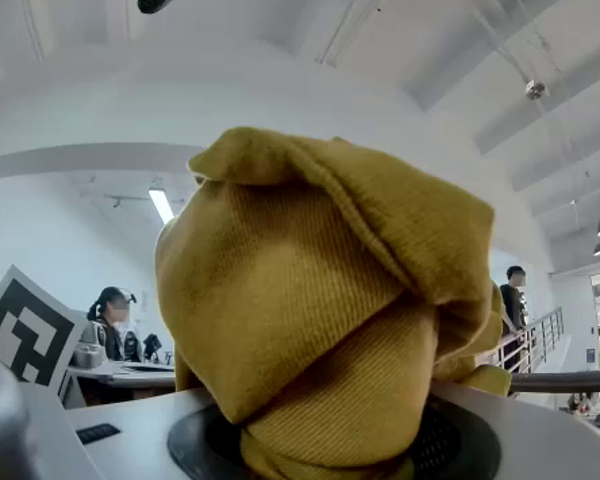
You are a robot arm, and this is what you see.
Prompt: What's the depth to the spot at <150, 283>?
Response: 14.8 feet.

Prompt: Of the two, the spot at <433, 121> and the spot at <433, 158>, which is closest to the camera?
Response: The spot at <433, 158>.

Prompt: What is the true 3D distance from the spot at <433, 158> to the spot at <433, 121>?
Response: 2.4 feet.

